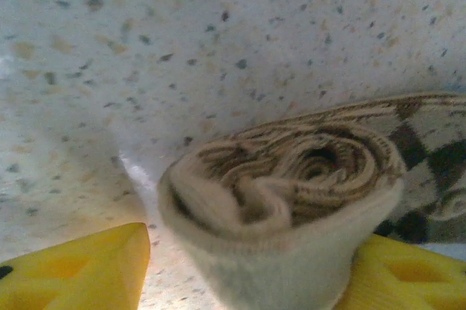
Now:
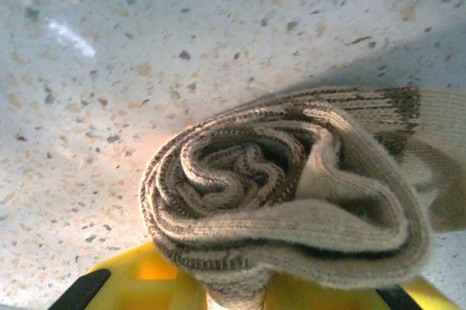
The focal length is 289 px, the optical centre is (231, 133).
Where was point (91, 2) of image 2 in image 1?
[84, 202]
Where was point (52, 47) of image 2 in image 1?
[43, 229]
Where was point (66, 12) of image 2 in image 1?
[61, 208]
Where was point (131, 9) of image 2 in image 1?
[115, 204]
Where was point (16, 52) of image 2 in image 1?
[9, 234]
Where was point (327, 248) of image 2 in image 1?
moved
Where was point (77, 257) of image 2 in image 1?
out of view
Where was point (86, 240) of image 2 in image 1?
out of view
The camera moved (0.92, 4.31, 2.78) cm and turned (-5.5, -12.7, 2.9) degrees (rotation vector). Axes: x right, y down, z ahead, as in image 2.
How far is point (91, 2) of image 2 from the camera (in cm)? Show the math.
In image 1: (84, 202)
Lens distortion: small
With the camera's turn undone = (84, 202) rotated by (5.5, 12.7, -2.9) degrees = (162, 174)
Disparity in y = 174 - 2 = 172 px
Pixels from centre = 174 - 133 = 41 px
Depth = (focal length * move down - pixels from centre * move ahead) / disparity = (289 * 4.31 - 41 * 2.78) / 172 = (1245.59 - 113.98) / 172 = 1131.61 / 172 = 6.6 cm
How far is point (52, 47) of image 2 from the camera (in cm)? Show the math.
In image 1: (43, 229)
Lens distortion: small
With the camera's turn undone = (43, 229) rotated by (5.5, 12.7, -2.9) degrees = (131, 197)
Disparity in y = 197 - 47 = 150 px
Pixels from centre = 197 - 133 = 64 px
Depth = (focal length * move down - pixels from centre * move ahead) / disparity = (289 * 4.31 - 64 * 2.78) / 150 = (1245.59 - 177.92) / 150 = 1067.67 / 150 = 7.1 cm
